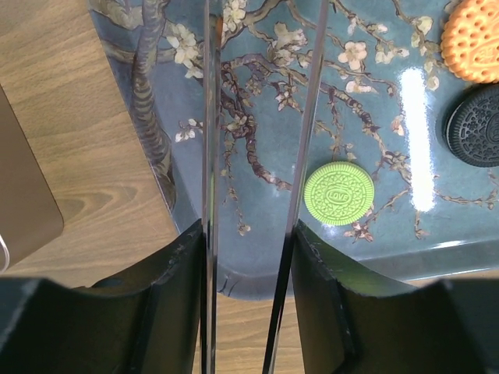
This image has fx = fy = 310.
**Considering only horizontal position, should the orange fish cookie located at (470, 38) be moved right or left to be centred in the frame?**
left

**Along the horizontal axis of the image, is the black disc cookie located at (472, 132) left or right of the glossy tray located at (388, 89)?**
right

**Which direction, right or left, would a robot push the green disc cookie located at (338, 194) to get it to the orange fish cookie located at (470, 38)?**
right

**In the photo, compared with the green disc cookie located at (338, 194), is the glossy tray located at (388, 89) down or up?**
up

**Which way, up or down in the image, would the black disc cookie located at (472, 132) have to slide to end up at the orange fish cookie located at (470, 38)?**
up

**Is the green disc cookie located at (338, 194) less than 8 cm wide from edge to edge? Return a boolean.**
true

